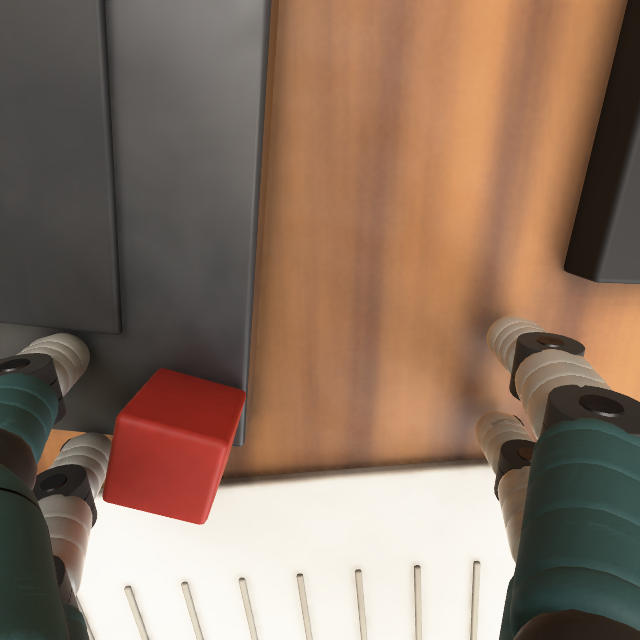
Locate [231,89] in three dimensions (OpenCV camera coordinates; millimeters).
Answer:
(-23, -61, 102)

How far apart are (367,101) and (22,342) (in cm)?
13.3

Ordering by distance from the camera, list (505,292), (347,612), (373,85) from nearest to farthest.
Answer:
(373,85)
(505,292)
(347,612)

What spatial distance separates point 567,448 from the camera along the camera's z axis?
0.064 metres

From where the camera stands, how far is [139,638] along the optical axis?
0.615ft

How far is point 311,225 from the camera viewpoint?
0.131 meters

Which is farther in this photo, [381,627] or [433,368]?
[381,627]

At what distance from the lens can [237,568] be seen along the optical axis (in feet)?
0.567

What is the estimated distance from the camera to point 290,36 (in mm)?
114

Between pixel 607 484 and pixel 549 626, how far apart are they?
0.024 m

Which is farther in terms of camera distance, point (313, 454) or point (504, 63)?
point (313, 454)

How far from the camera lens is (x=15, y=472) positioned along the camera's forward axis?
0.227ft

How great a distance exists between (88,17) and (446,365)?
148mm

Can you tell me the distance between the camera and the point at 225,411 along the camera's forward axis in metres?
0.115

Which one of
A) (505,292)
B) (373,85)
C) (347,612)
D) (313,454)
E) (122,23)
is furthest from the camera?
(347,612)

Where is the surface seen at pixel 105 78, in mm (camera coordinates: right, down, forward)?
(-55, -62, 99)

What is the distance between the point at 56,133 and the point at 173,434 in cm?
8.5

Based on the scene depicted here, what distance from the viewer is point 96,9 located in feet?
0.309

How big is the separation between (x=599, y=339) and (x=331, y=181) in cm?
11.4

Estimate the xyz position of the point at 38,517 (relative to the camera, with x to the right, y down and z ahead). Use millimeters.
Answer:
(-42, 30, 58)

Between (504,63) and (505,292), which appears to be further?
(505,292)

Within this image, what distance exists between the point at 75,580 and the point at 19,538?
0.176 feet

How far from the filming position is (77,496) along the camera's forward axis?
10.9 centimetres
